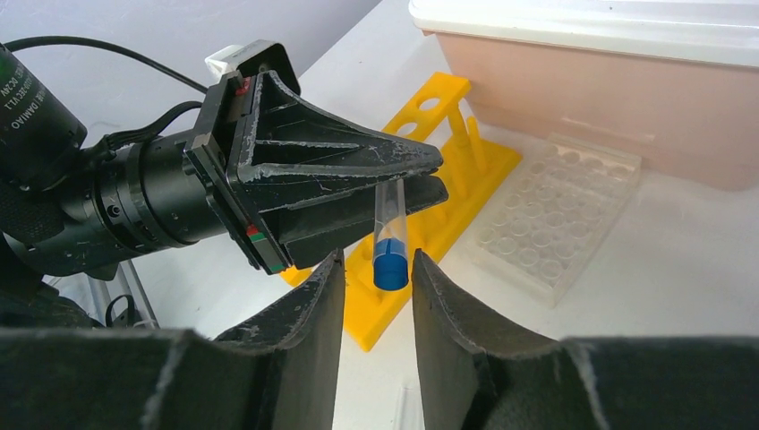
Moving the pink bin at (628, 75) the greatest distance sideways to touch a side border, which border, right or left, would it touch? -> left
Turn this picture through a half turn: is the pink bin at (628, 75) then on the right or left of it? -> left
